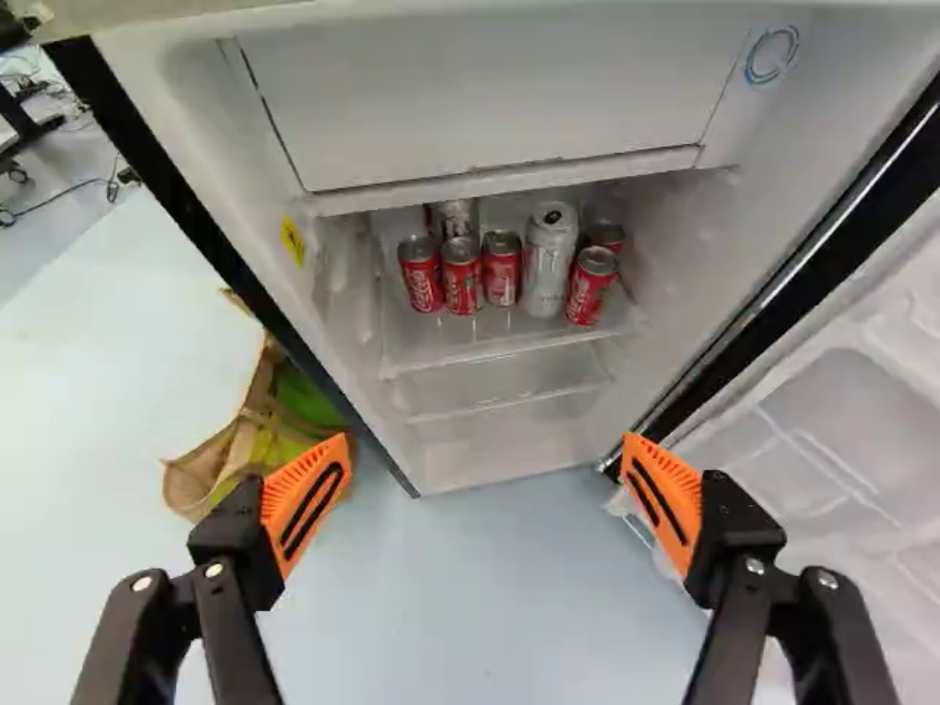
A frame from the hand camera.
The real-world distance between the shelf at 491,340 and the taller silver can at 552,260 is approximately 5.2 inches.
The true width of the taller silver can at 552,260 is 2.5 inches.
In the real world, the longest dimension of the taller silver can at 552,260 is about 6.2 inches.
